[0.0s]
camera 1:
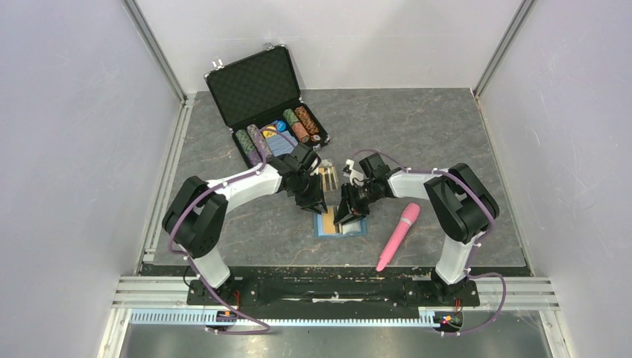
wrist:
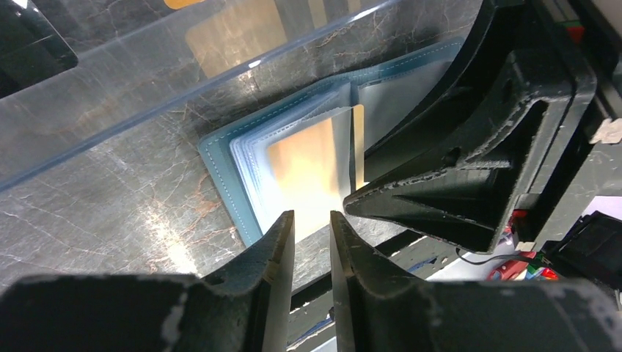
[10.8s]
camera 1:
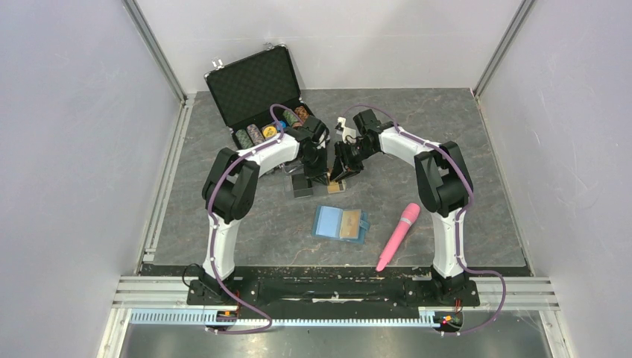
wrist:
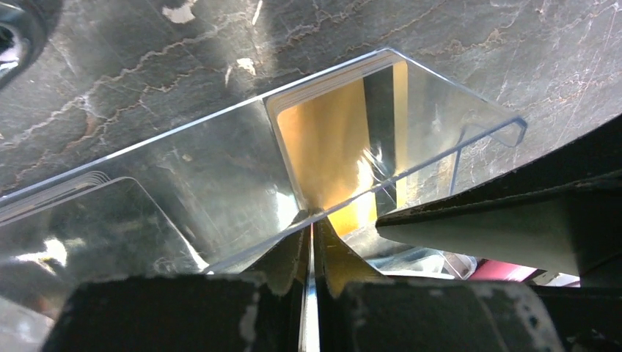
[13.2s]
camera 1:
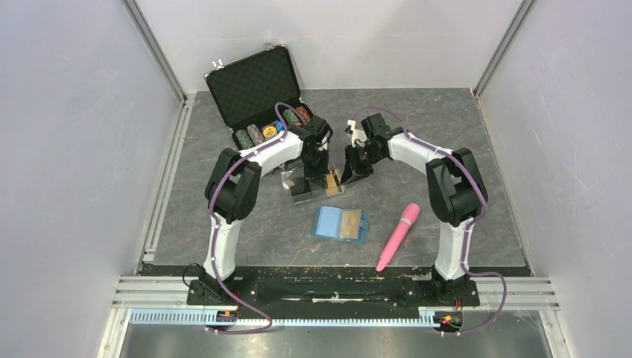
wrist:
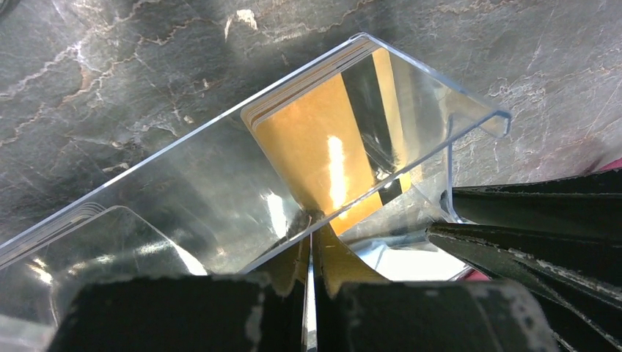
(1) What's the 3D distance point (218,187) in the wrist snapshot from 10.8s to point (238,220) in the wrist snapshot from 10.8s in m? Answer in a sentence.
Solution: A string stretched from point (218,187) in the wrist snapshot from 10.8s to point (238,220) in the wrist snapshot from 10.8s would measure 0.023 metres.
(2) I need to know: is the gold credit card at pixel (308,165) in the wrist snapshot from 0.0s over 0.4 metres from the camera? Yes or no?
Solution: No.
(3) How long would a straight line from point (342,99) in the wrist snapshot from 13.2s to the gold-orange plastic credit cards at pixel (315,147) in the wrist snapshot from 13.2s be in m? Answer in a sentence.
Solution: As the crow flies, point (342,99) in the wrist snapshot from 13.2s to the gold-orange plastic credit cards at pixel (315,147) in the wrist snapshot from 13.2s is 0.021 metres.
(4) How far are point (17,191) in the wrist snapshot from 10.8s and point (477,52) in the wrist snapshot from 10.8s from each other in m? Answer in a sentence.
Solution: A string stretched from point (17,191) in the wrist snapshot from 10.8s to point (477,52) in the wrist snapshot from 10.8s would measure 0.192 metres.
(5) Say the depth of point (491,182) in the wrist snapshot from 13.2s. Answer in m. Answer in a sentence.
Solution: Along the camera's viewing axis, point (491,182) in the wrist snapshot from 13.2s is 0.228 metres out.
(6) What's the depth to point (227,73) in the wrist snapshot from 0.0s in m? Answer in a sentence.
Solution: By my estimate, point (227,73) in the wrist snapshot from 0.0s is 0.137 metres from the camera.
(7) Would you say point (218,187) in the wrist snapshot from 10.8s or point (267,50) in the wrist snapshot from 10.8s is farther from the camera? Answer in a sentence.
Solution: Of point (218,187) in the wrist snapshot from 10.8s and point (267,50) in the wrist snapshot from 10.8s, the camera is farther from point (218,187) in the wrist snapshot from 10.8s.
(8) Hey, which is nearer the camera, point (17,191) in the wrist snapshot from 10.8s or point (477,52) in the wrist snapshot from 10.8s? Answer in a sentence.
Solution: Looking at point (17,191) in the wrist snapshot from 10.8s and point (477,52) in the wrist snapshot from 10.8s, the camera sits closer to point (17,191) in the wrist snapshot from 10.8s.
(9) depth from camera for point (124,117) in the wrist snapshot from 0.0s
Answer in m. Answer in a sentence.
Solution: The camera sees point (124,117) in the wrist snapshot from 0.0s at a depth of 0.127 metres.
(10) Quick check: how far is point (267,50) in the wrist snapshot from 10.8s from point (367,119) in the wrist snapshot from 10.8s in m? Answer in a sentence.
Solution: The segment joining point (267,50) in the wrist snapshot from 10.8s and point (367,119) in the wrist snapshot from 10.8s has a length of 0.056 metres.
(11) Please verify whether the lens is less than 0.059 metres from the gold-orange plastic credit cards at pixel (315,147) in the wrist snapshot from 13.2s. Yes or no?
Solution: No.
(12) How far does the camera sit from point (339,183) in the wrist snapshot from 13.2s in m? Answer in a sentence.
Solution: The range from the camera to point (339,183) in the wrist snapshot from 13.2s is 0.138 metres.
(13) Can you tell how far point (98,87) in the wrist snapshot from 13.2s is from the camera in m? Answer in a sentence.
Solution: Point (98,87) in the wrist snapshot from 13.2s has a depth from the camera of 0.100 metres.
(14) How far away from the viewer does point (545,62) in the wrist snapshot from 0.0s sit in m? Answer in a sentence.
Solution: Measured from the camera, point (545,62) in the wrist snapshot from 0.0s is 0.094 metres away.
